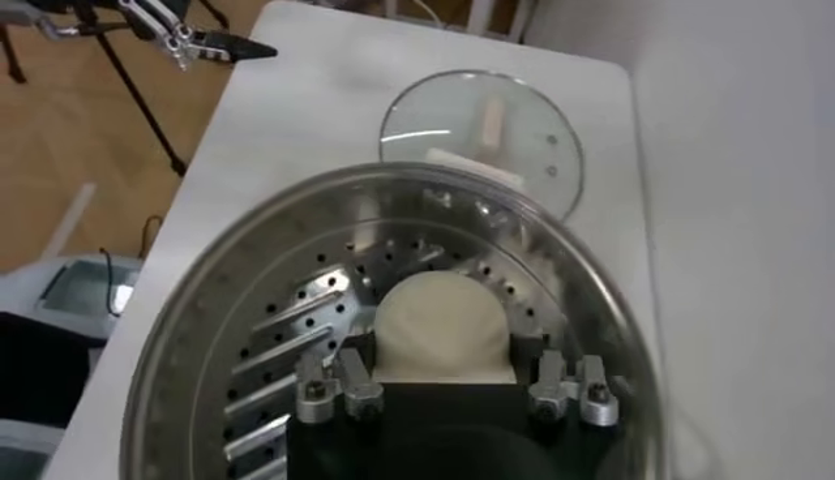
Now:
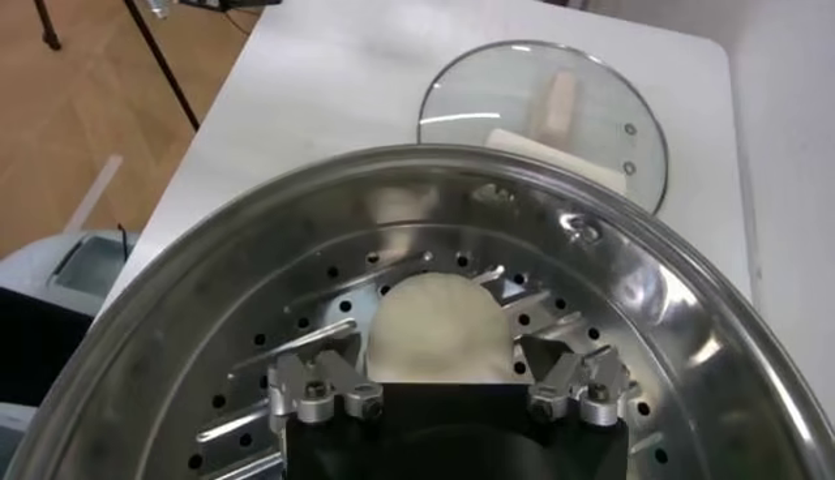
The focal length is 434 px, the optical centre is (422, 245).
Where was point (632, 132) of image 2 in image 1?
[553, 142]
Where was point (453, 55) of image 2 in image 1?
[408, 82]
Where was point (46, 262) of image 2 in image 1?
[32, 288]
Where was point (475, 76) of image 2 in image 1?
[425, 101]
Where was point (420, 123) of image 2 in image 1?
[382, 140]
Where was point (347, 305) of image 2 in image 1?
[333, 281]
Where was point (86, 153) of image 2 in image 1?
[59, 182]
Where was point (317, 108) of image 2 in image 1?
[295, 133]
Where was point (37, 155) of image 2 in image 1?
[7, 187]
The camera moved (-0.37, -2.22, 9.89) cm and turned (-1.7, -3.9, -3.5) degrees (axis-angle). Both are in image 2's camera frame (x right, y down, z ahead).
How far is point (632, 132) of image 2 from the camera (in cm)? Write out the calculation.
Same point in image 1: (553, 142)
Lens distortion: small
Without the rotation = (553, 142) rotated by (1.7, 3.9, 3.5) degrees = (594, 135)
Shift in x = 594 - 632 = -38 px
Pixels from centre = 594 - 422 = 172 px
Depth = (focal length · move right - pixels from centre · move ahead) / shift = (434 · (-0.37) - 172 · 9.89) / (-38) = (-160.58 - 1701.08) / (-38) = -1861.66 / (-38) = 49.0 cm
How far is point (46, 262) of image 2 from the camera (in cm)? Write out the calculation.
Same point in image 1: (32, 288)
Lens distortion: small
Without the rotation = (32, 288) rotated by (1.7, 3.9, 3.5) degrees = (82, 251)
Shift in x = 82 - 46 = 36 px
Pixels from centre = 82 - 422 = -340 px
Depth = (focal length · move right - pixels from centre · move ahead) / shift = (434 · (-0.37) - (-340) · 9.89) / 36 = (-160.58 - (-3362.6)) / 36 = 3202.02 / 36 = 88.9 cm
